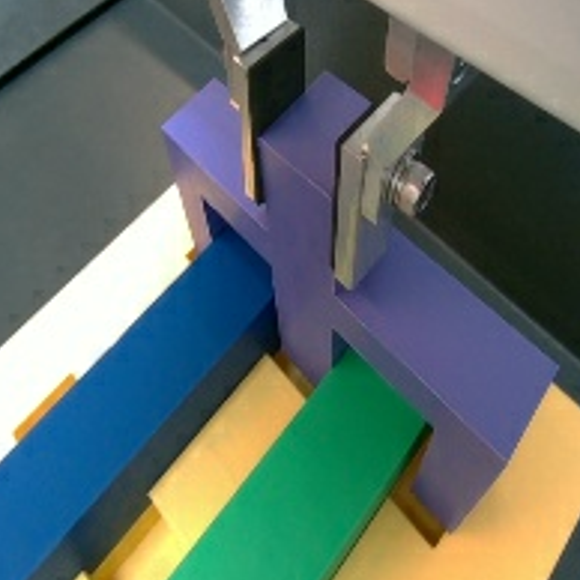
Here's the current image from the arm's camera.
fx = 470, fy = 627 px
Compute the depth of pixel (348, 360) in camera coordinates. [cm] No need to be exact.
about 19cm

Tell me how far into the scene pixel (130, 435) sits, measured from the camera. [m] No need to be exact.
about 0.18m

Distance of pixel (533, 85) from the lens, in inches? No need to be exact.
about 3in

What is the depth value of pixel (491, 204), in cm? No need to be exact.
about 27cm

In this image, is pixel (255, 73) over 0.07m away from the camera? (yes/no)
yes

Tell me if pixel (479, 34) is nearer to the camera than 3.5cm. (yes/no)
no

